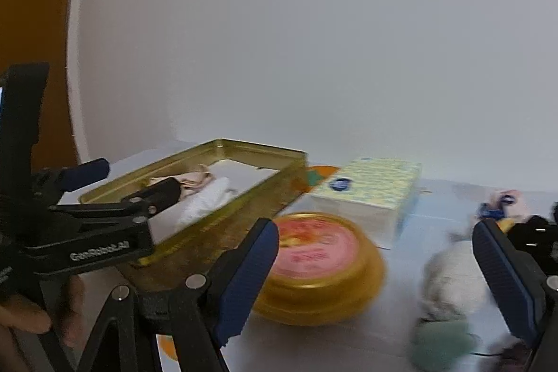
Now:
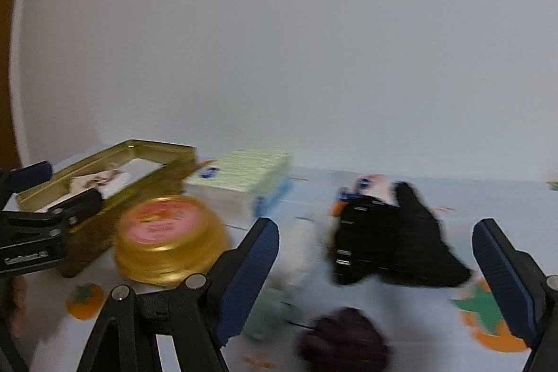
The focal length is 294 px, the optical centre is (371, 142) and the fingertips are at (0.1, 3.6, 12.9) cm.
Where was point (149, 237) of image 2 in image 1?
[298, 269]
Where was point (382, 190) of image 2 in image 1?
[523, 207]
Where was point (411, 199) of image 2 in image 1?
out of view
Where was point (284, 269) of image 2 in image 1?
[467, 296]
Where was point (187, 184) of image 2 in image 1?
[316, 197]
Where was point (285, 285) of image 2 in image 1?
[467, 314]
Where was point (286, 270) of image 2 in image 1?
[472, 299]
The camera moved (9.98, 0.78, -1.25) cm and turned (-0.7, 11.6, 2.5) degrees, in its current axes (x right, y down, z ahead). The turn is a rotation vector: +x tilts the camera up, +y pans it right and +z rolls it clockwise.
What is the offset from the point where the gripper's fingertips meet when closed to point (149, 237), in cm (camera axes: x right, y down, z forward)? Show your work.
Match in image 1: (298, 269)
Lens distortion: too large to triangulate
Depth ~ 17.7 cm
Right of the camera ~ -17.9 cm
Down from the camera ~ 7.7 cm
Offset = (right, down, depth) - fingertips = (-17.9, 7.7, 17.7) - (0.1, 3.6, 12.9) = (-18.0, 4.1, 4.8) cm
If I closed now, would that point be between the fingertips? no
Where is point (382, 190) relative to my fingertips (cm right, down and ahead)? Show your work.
Match in image 1: (523, 207)
Lens distortion: too large to triangulate
Depth ~ 34.7 cm
Right of the camera = (x - centre x) * depth / focal length = (382 - 371) * 34.7 / 294 = 1.3 cm
Down from the camera = (y - centre y) * depth / focal length = (190 - 142) * 34.7 / 294 = 5.7 cm
Offset = (right, down, depth) - fingertips = (1.3, 5.7, 34.7) - (0.1, 3.6, 12.9) = (1.2, 2.1, 21.8) cm
If I closed now, would that point be between the fingertips? no
